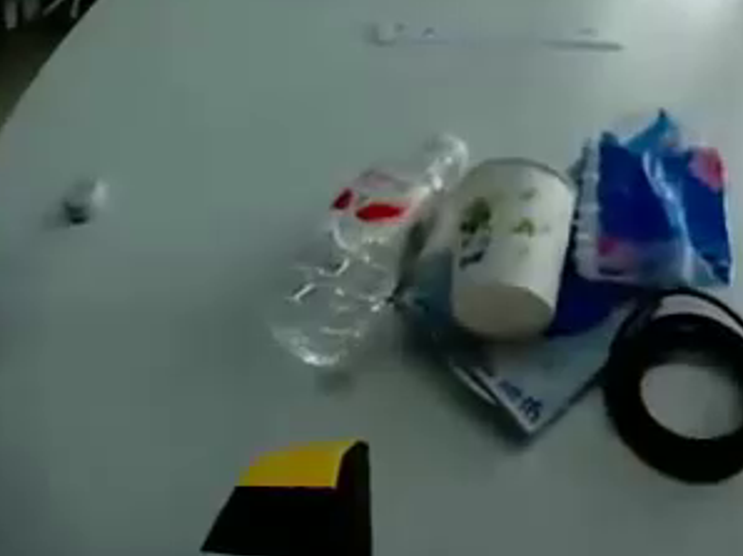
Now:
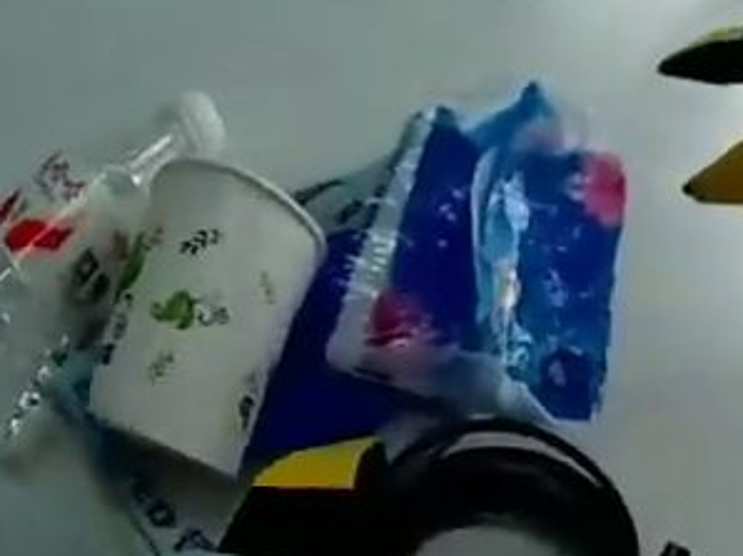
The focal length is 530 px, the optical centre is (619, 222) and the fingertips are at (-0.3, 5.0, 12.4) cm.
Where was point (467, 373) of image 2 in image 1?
[664, 264]
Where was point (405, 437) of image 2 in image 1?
[625, 311]
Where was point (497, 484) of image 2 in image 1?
[685, 334]
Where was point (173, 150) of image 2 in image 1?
[458, 162]
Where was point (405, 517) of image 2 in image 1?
[635, 354]
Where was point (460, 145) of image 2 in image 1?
[621, 152]
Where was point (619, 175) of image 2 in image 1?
[717, 160]
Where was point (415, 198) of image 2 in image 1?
[602, 183]
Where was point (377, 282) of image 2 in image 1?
[593, 230]
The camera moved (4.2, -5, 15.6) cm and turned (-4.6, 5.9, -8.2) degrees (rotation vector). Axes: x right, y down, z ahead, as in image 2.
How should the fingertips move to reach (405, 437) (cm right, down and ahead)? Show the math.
Same point in image 1: (625, 311)
Lens distortion: too large to triangulate
Estimated depth ≈ 17.0 cm
Right of the camera ≈ -7.8 cm
Down from the camera ≈ 7.8 cm
Offset = (right, down, depth) - fingertips = (-7.8, 7.8, 17.0) - (-0.3, 5.0, 12.4) = (-7.5, 2.8, 4.6) cm
Would closing now pinch that exact spot? no
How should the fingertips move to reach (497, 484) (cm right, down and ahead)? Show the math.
Same point in image 1: (685, 334)
Lens distortion: too large to triangulate
Estimated depth ≈ 17.4 cm
Right of the camera ≈ -4.5 cm
Down from the camera ≈ 9.6 cm
Offset = (right, down, depth) - fingertips = (-4.5, 9.6, 17.4) - (-0.3, 5.0, 12.4) = (-4.2, 4.6, 5.0) cm
Would closing now pinch that exact spot? no
